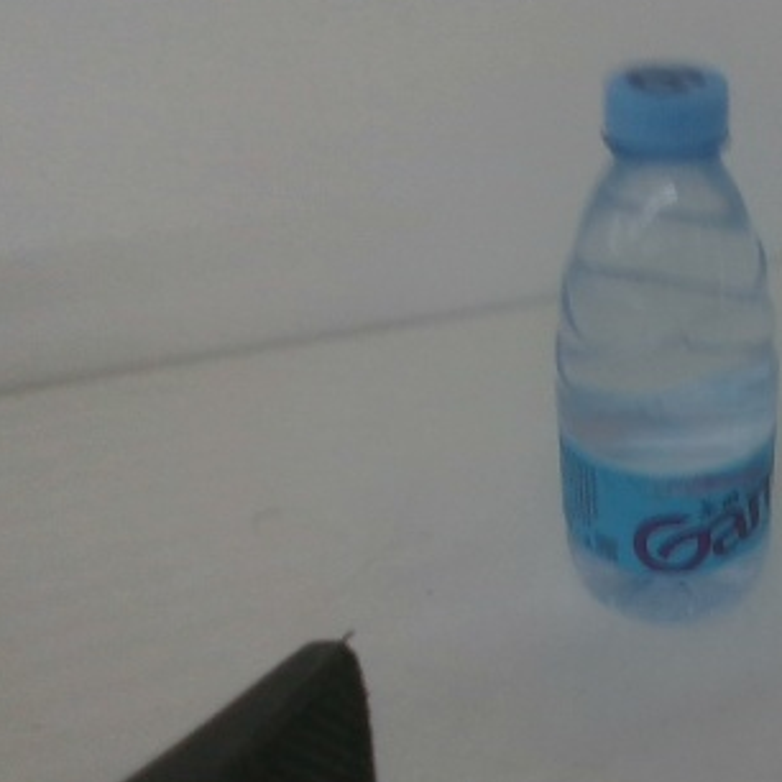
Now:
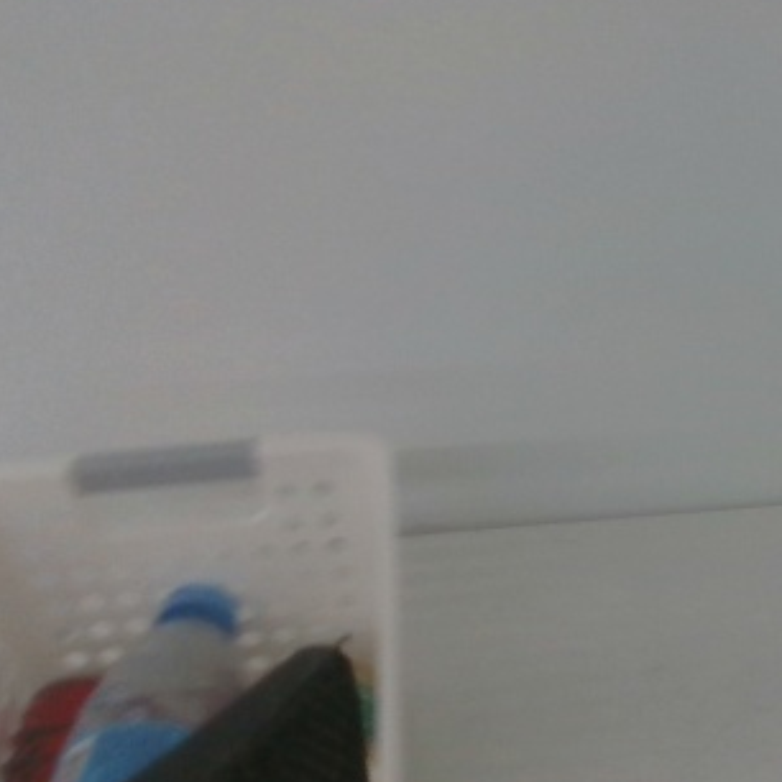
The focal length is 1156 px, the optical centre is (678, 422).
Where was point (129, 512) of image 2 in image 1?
out of view
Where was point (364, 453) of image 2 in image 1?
out of view
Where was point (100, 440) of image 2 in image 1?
out of view
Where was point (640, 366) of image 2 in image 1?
[202, 94]
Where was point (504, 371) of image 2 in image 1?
out of view
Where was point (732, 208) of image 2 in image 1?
out of view
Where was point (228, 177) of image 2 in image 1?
out of view
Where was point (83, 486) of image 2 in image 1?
out of view
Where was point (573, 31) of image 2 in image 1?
out of view
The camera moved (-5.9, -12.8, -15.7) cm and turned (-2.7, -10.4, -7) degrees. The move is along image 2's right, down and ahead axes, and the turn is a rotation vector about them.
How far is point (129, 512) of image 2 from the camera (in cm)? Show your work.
Same point in image 1: out of view, so can't triangulate
Depth by eye ≈ 47.8 cm
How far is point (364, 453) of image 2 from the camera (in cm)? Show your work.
Same point in image 1: out of view, so can't triangulate
Depth by eye ≈ 48.0 cm
